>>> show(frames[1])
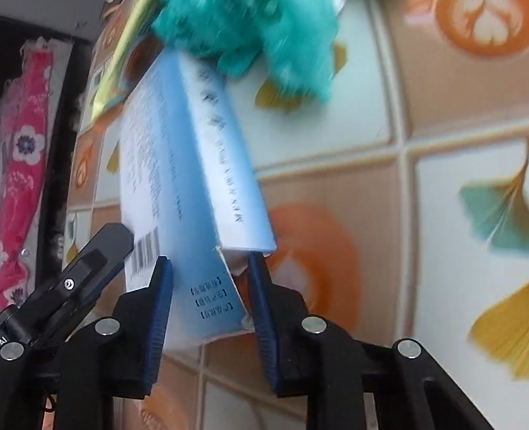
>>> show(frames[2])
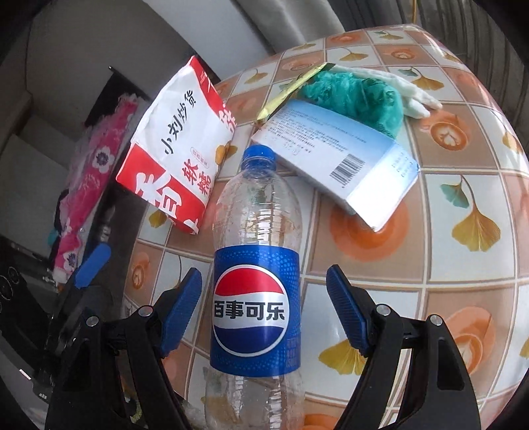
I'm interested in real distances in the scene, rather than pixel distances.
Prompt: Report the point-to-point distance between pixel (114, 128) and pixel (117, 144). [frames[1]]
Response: about 2.4 centimetres

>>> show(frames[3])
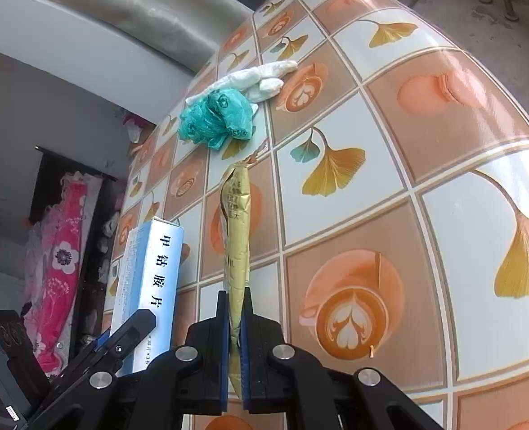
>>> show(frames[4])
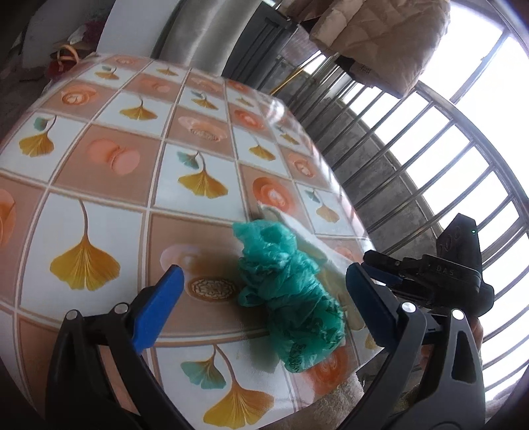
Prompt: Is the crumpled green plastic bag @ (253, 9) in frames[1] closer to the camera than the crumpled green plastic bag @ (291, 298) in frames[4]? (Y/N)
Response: Y

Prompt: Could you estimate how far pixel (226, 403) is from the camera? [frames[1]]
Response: about 13.9 centimetres

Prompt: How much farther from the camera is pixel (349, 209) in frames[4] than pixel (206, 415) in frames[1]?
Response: 21.2 centimetres

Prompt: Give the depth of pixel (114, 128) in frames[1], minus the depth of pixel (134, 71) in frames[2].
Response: -101.9 centimetres

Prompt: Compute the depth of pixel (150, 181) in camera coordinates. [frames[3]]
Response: about 45.8 centimetres

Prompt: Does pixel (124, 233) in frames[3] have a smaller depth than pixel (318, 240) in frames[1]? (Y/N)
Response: N

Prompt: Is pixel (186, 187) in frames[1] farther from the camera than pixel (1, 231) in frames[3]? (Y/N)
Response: N

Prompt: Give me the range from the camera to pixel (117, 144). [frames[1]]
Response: about 27.2 centimetres

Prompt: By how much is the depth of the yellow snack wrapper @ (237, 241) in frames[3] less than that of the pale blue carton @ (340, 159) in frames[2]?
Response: 4.2 centimetres

